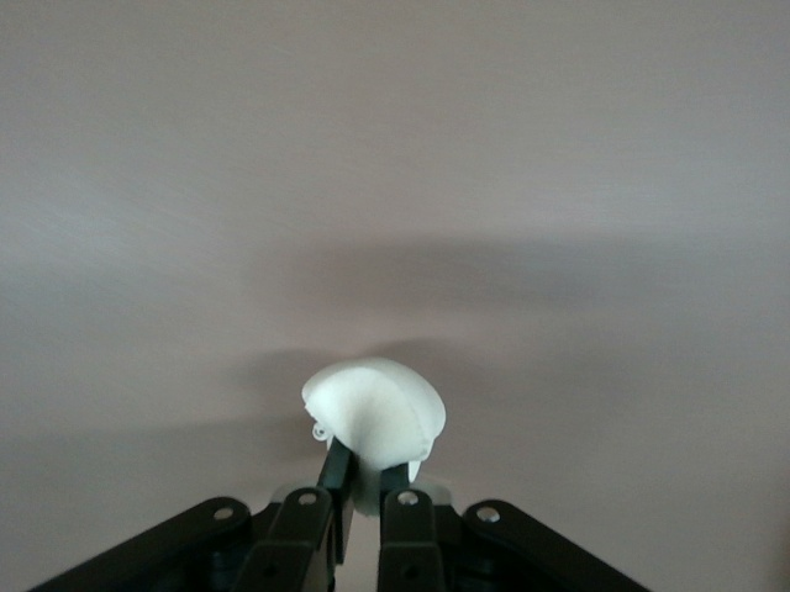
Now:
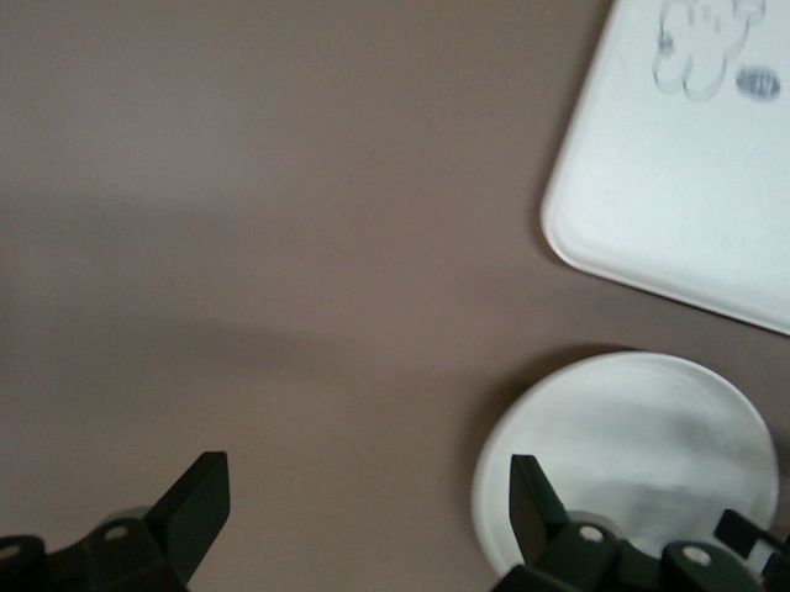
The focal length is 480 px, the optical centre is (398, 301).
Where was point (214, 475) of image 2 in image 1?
on the gripper
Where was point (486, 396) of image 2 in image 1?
out of view
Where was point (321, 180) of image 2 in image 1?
[575, 306]
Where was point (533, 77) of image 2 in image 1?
out of view
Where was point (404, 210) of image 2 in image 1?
[684, 323]
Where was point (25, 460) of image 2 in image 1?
out of view
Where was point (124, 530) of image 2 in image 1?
on the gripper
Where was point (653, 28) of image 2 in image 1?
out of view
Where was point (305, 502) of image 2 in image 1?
out of view
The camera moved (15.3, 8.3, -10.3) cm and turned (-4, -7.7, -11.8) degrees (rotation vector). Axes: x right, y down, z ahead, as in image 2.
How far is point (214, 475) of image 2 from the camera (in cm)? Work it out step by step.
Match in image 1: it moves with the camera, so can't triangulate
Estimated depth ≈ 13.9 cm
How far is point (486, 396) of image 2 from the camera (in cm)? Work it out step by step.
Match in image 1: out of view, so can't triangulate
Estimated depth ≈ 32.5 cm
